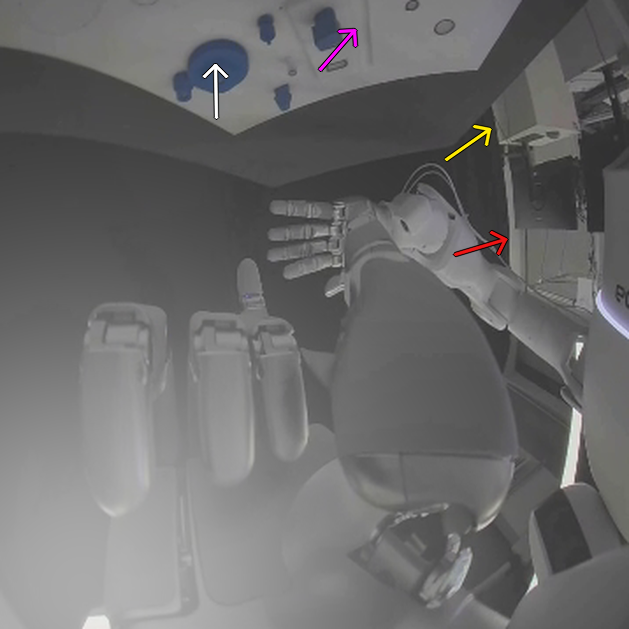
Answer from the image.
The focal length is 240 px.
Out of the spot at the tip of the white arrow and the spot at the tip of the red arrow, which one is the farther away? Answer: The spot at the tip of the red arrow
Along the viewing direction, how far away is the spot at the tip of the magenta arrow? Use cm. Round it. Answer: 16 centimetres
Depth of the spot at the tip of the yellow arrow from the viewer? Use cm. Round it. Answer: 97 centimetres
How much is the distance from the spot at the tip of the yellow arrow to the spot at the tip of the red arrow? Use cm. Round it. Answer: 53 centimetres
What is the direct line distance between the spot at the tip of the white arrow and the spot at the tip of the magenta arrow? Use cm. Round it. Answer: 14 centimetres
